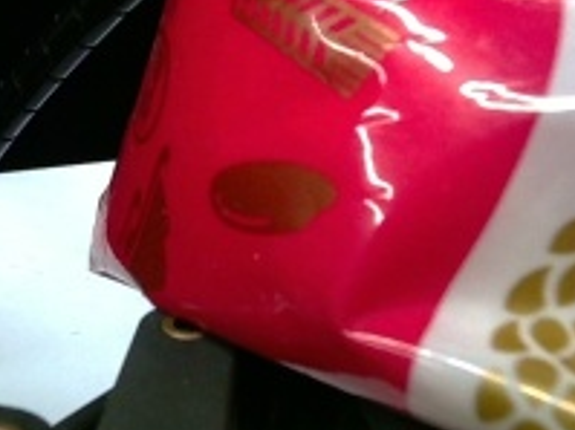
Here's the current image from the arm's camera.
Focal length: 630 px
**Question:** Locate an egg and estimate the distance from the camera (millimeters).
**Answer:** Egg not visible.

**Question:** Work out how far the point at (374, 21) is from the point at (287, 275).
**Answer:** 28 millimeters.

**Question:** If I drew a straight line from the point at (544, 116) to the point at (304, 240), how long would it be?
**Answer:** 26 millimeters.

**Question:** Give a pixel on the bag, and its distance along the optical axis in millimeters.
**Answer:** (446, 116), 63 millimeters

